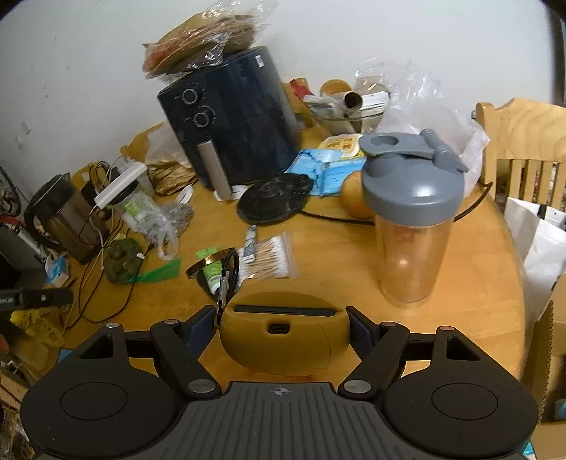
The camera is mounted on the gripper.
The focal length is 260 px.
the point at 271,306 depth value: 0.120 m
dist the point at 208,226 to the point at 413,345: 0.512 m
viewer distance to the point at 478,214: 0.342 m
the point at 247,242 range from camera: 0.422 m
